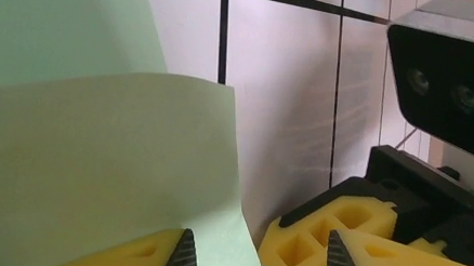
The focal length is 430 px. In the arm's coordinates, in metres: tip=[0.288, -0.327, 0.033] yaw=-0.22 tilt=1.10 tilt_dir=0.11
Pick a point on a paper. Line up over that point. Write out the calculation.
Paper: at (36, 176)
Going straight down, the gripper lands at: (206, 232)
Error right in the picture ≈ -0.034 m
Error up in the picture ≈ 0.023 m
Picture right, in the arm's axes = (cos(yaw), sin(yaw)) = (cos(-0.22), sin(-0.22)) = (0.976, -0.218)
Picture up, in the arm's axes = (-sin(yaw), cos(yaw)) = (0.218, 0.976)
Move = error right · picture right + error up · picture up = -0.034 · (0.976, -0.218) + 0.023 · (0.218, 0.976) = (-0.028, 0.030) m
New position = tip + move = (0.288, -0.327) + (-0.028, 0.030) = (0.260, -0.297) m
Length of the move = √((-0.028)² + 0.030²) = 0.041 m
Lined up before the move (within 0.02 m)? 0.041 ≥ 0.02, so no
